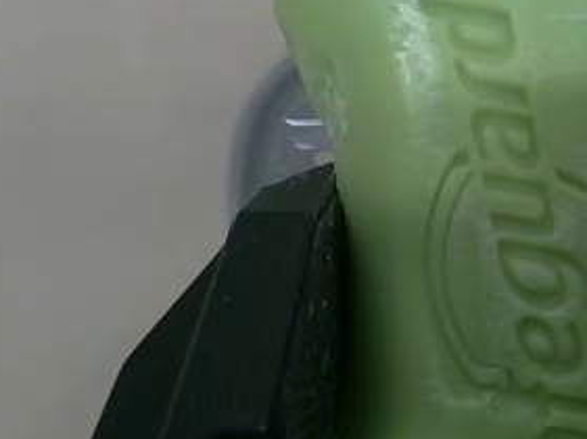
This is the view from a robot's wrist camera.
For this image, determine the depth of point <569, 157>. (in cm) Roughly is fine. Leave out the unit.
7
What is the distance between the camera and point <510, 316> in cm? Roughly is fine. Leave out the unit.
8
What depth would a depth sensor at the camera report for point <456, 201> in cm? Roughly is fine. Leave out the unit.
8
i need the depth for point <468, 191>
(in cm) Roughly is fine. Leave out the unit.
8
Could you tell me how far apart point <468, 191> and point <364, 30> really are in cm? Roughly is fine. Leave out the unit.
2
